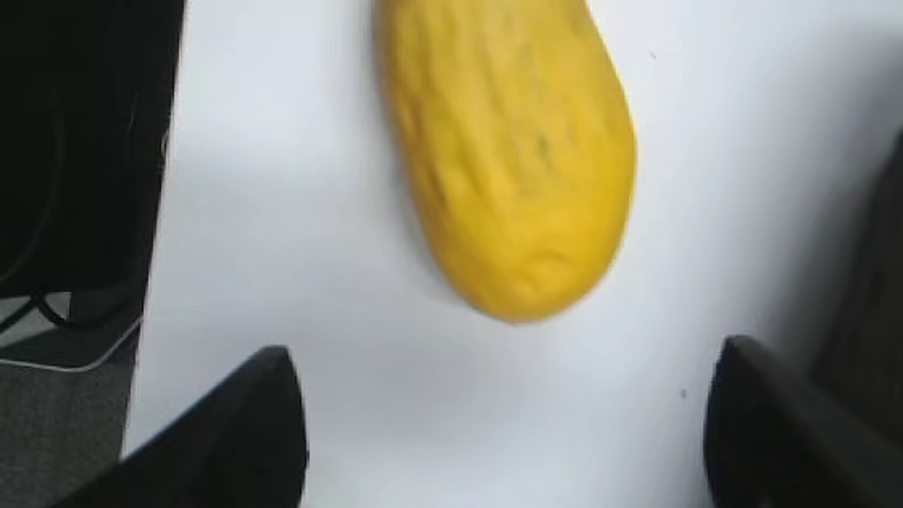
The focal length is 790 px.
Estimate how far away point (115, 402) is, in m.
1.088
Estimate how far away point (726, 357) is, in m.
0.116
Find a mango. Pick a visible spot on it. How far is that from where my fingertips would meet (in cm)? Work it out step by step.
Where the fingertips would meet: pixel (511, 409), depth ≈ 12.1 cm
Mango: pixel (502, 105), depth ≈ 17.9 cm
Forward = object depth − fingertip depth = 17.9 − 12.1 = 5.8 cm
Right of the fingertips ≈ -0.3 cm
Down from the fingertips ≈ -5.7 cm
Straight-line distance = √(forward² + right² + down²) = √(5.8² + (-0.3)² + (-5.7)²) = 8.1 cm
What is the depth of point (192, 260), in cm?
22.4
